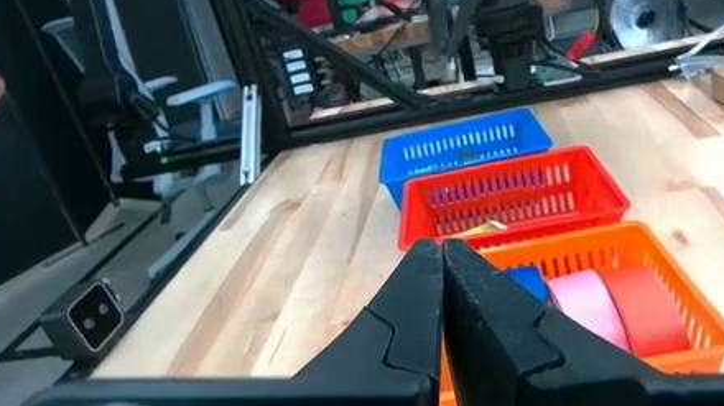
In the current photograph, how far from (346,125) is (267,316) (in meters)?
0.423

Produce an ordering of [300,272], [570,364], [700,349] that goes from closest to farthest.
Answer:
1. [570,364]
2. [700,349]
3. [300,272]

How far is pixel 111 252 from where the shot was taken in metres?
3.112

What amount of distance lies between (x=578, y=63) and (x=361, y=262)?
18.64 inches

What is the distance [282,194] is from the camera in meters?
0.664

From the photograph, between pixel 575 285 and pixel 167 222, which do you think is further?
pixel 167 222

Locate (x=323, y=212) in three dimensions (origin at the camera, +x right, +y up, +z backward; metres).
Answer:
(-0.041, -0.010, -0.585)

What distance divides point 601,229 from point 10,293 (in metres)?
3.379

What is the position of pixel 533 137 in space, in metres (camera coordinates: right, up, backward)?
(0.160, 0.061, -0.484)

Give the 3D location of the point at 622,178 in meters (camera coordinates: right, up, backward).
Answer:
(0.240, 0.023, -0.475)

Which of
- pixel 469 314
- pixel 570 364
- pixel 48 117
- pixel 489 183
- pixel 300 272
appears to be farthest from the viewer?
pixel 48 117

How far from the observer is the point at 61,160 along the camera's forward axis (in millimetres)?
3215

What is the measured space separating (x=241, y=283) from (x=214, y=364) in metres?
0.103

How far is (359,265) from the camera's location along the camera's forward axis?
46.6cm

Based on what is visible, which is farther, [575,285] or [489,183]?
[489,183]

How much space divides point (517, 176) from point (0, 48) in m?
3.298

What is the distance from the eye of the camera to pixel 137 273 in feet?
8.994

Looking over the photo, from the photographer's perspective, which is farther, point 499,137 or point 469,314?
point 499,137

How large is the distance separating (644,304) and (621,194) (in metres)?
0.114

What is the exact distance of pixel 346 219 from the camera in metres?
0.553

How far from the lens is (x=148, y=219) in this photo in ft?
11.201

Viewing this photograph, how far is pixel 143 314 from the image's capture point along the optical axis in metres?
0.490

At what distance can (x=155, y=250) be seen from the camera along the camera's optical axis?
9.709 ft
